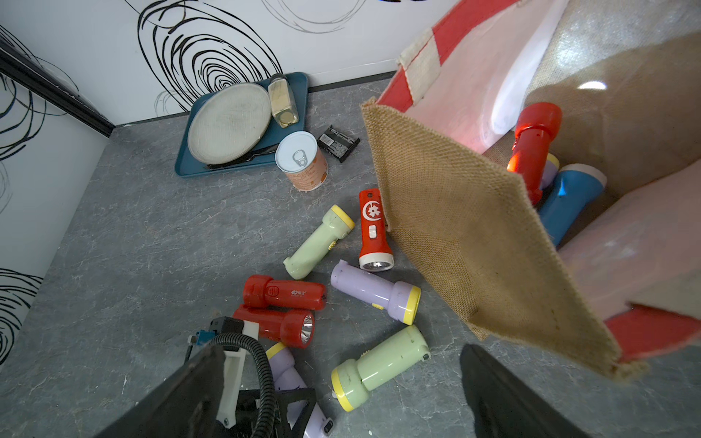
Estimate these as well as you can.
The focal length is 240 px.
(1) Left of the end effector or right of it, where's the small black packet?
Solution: left
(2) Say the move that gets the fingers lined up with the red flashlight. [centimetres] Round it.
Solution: 23 centimeters to the right and 3 centimeters up
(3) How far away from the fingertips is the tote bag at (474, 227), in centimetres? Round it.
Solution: 16 centimeters
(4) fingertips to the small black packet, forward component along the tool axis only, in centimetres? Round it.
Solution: 40 centimeters
